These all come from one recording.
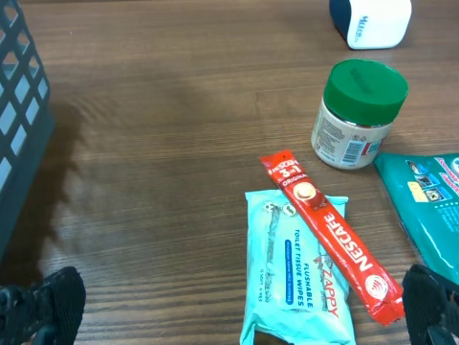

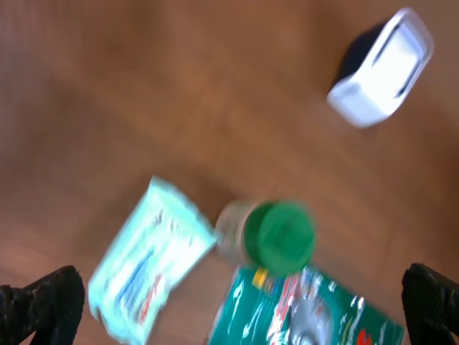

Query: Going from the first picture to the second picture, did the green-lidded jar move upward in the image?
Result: no
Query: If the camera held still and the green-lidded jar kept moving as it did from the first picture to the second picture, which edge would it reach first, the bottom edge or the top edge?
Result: the bottom edge
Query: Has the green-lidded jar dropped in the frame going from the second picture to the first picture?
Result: no
